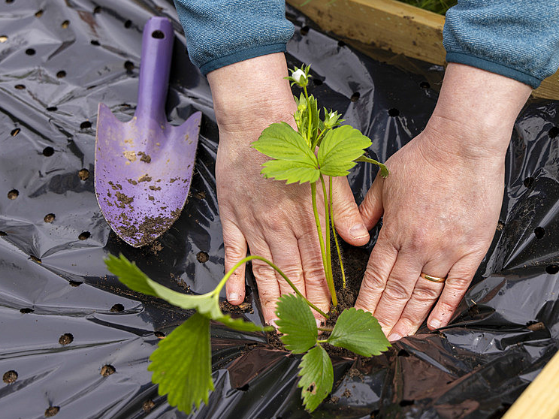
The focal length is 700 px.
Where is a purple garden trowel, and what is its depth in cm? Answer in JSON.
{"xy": [146, 150], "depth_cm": 66.2}
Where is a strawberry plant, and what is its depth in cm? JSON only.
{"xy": [291, 309], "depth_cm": 44.8}
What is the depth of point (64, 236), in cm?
60.3
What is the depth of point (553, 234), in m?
0.546
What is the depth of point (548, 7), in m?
0.504
